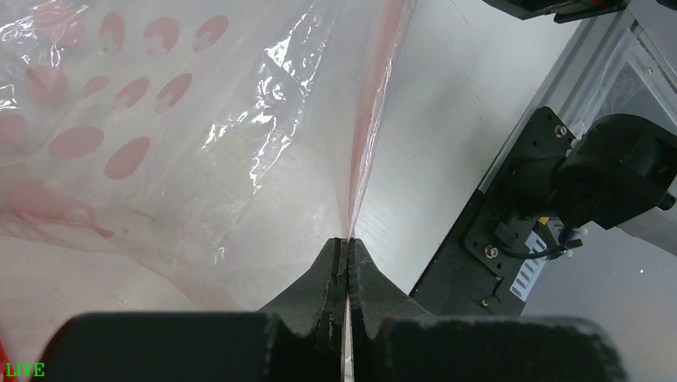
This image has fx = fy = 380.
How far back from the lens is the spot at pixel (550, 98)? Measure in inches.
~17.5 in
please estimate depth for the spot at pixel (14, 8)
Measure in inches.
~10.4 in
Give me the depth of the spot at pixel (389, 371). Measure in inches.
~1.2 in
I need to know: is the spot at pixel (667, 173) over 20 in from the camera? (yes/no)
No
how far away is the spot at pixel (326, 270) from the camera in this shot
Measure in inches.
~4.1 in
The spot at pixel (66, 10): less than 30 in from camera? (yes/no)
Yes
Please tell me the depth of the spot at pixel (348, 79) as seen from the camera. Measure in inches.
~13.2 in
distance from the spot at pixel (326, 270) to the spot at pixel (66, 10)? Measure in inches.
~11.7 in
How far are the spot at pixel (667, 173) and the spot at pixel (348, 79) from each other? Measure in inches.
~10.7 in
